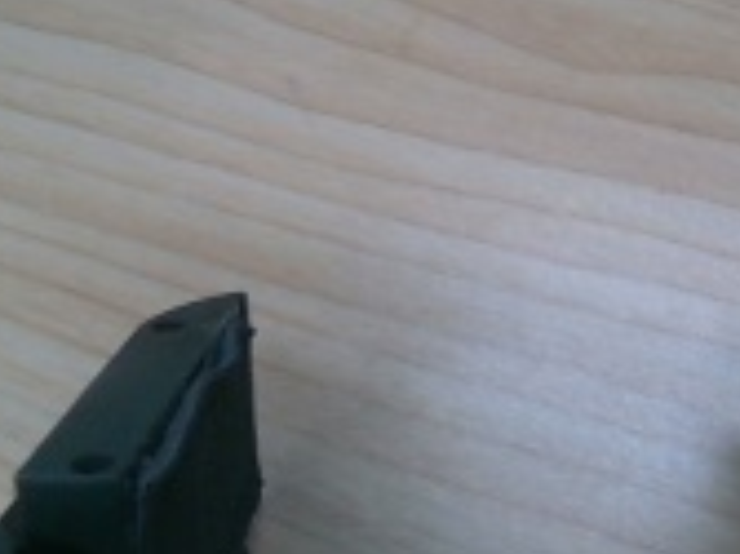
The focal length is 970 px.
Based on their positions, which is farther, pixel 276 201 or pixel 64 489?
pixel 276 201

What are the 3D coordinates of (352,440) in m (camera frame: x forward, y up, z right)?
(0.111, -0.019, -0.002)

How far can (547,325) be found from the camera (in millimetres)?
118

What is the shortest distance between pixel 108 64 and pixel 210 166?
2.5 centimetres

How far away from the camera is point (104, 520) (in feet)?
0.210

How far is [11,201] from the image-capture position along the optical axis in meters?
0.132

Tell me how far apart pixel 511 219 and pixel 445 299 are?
0.60 inches

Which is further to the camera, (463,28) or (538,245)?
(463,28)

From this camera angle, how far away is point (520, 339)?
0.117 m

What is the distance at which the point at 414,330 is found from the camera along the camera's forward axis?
119 mm

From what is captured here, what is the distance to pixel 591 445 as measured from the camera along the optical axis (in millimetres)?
109

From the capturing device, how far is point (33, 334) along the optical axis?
12.1cm

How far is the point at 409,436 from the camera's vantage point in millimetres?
111

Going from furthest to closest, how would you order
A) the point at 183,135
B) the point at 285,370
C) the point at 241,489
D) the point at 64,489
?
the point at 183,135, the point at 285,370, the point at 241,489, the point at 64,489

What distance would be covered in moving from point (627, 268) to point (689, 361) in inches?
0.58

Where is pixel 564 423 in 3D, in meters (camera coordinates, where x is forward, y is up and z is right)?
(0.111, -0.017, 0.023)

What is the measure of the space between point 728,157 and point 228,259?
6.9 cm

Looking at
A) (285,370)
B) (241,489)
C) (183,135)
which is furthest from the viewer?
(183,135)

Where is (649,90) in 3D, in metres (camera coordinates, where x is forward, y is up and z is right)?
(0.137, 0.027, 0.041)

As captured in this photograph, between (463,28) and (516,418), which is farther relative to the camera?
(463,28)

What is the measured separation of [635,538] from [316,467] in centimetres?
3.6

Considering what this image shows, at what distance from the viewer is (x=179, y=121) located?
13.8 cm

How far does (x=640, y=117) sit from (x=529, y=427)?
5.1 cm
